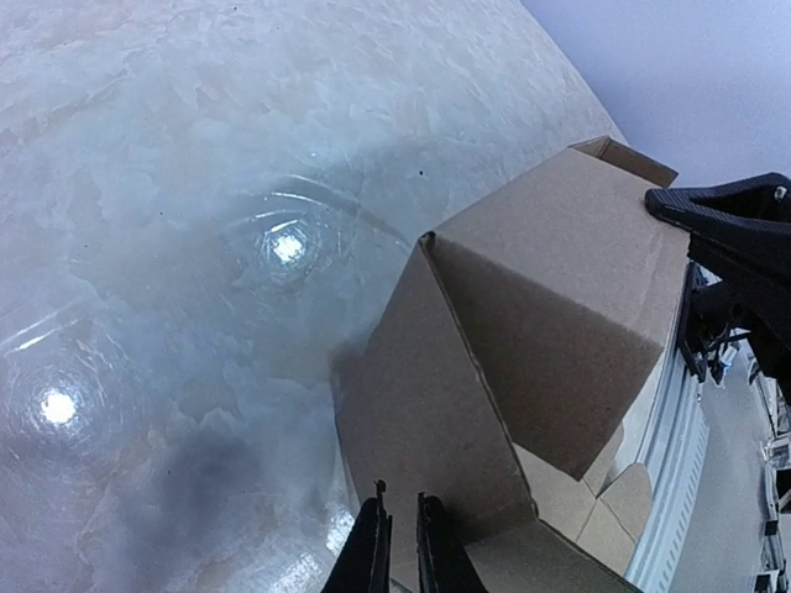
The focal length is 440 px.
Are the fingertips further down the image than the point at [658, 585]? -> Nope.
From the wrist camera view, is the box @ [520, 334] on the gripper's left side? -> Nope.
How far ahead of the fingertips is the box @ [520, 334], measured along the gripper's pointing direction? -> It's 0.7 inches.
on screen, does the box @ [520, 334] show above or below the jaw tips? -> The box @ [520, 334] appears above the jaw tips in the image.
